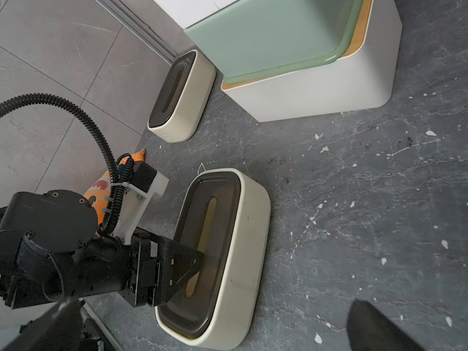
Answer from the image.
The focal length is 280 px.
Question: How big is the gap between the gripper tips and the dark brown lid at <206, 222>? A rough figure will do.
Answer: Around 11 in, I'd say.

